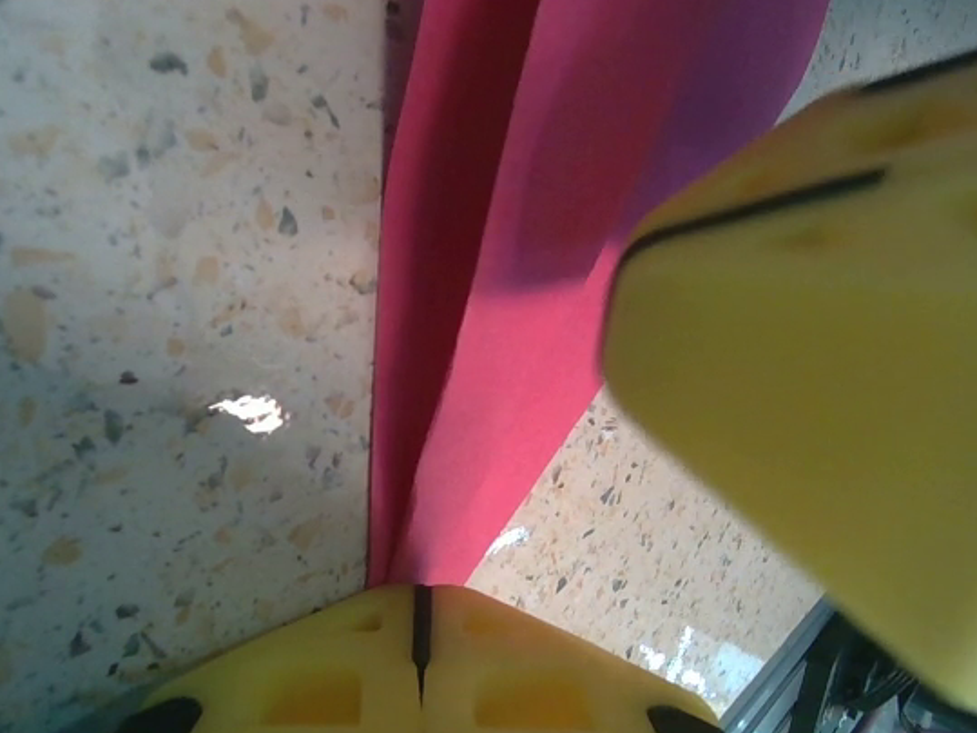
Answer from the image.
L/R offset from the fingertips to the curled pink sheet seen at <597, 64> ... right: 2.0cm
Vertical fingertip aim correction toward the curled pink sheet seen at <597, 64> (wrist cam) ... up
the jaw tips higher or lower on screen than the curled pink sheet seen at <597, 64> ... lower
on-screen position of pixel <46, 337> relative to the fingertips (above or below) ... above
